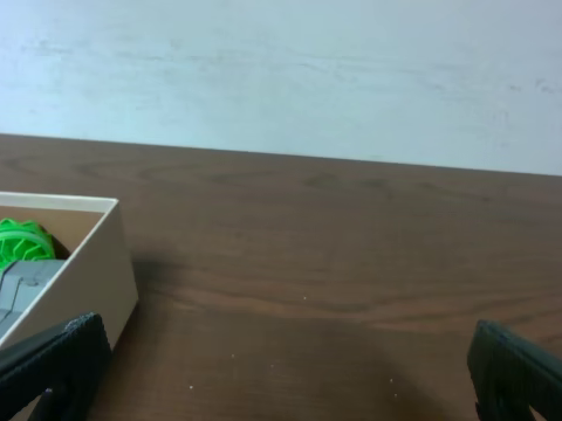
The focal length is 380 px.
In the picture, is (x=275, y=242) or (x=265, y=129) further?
(x=265, y=129)

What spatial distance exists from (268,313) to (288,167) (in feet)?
0.96

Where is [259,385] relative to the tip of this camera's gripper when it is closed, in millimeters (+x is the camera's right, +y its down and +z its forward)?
(-16, 91, 176)

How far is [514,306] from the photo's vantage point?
0.35m

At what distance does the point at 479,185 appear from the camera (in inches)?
21.79

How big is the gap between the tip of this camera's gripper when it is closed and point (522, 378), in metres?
0.05

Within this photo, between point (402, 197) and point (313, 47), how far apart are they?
238 mm

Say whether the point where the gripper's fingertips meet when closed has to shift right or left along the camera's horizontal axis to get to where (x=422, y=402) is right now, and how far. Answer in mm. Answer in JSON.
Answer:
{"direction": "right", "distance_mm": 98}

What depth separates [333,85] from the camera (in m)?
0.55

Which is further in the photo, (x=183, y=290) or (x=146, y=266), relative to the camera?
(x=146, y=266)

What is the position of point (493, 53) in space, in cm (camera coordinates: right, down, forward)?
(28.7, -21.2, 50.6)

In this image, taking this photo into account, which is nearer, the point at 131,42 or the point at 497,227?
the point at 497,227

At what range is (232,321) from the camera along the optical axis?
1.052 ft

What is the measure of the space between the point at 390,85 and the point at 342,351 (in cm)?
39.1

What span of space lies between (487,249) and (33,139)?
69.6 centimetres

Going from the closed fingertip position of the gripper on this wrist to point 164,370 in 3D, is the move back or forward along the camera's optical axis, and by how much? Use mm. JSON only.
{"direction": "forward", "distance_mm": 183}

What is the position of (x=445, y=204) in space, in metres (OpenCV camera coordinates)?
(0.219, -0.009, 0.503)

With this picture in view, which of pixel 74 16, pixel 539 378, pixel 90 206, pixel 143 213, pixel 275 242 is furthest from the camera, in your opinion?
pixel 74 16

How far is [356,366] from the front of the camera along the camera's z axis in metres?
0.29

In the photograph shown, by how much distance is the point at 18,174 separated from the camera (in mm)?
524

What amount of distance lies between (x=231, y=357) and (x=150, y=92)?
1.427ft

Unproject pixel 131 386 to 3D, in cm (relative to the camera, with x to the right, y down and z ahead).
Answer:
(-10.5, 12.4, 26.6)

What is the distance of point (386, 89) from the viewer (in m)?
0.54

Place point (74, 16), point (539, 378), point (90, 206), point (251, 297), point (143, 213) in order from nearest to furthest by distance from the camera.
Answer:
point (539, 378) → point (90, 206) → point (251, 297) → point (143, 213) → point (74, 16)

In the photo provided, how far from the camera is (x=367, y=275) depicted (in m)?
0.38

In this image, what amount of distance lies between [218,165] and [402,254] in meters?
0.30

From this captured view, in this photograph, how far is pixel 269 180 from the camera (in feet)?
1.76
